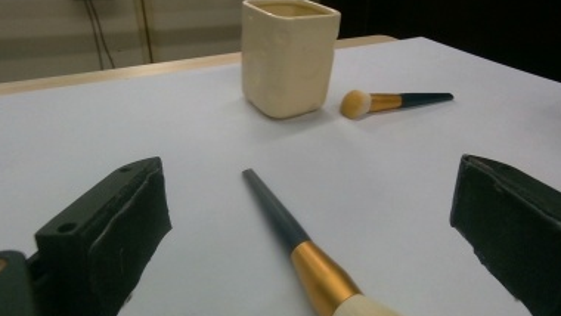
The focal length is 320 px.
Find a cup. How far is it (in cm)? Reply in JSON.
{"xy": [290, 25], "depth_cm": 28.9}
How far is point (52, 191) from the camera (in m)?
0.242
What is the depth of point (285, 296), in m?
0.186
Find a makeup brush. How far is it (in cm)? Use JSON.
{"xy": [343, 307], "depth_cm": 15.4}
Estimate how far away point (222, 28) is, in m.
1.582
